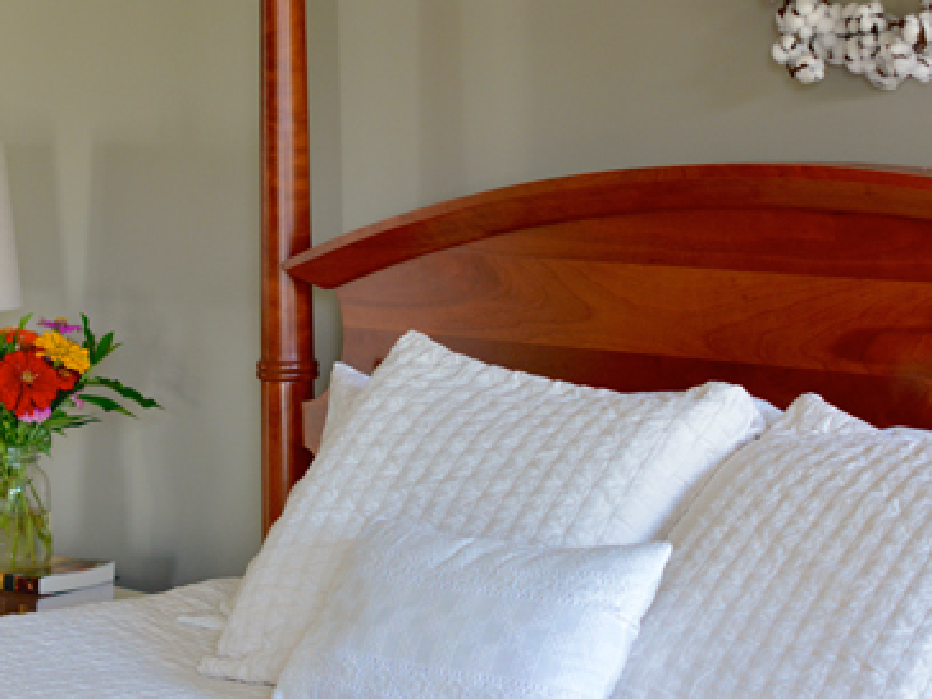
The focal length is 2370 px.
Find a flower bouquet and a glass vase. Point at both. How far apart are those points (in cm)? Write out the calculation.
Flower bouquet: pixel (19, 416), depth ≈ 318.3 cm
Glass vase: pixel (16, 513), depth ≈ 325.1 cm
Difference in the image plane ≈ 13.7 cm
Depth difference = 325.1 − 318.3 = 6.8 cm
Straight-line distance = √(difference in the image plane² + depth difference²) = √(13.7² + 6.8²) = 15.3 cm
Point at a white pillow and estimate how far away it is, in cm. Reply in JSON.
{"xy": [477, 477], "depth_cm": 256.7}
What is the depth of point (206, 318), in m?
3.382
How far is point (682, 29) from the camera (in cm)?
282.1
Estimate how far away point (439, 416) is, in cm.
267.6
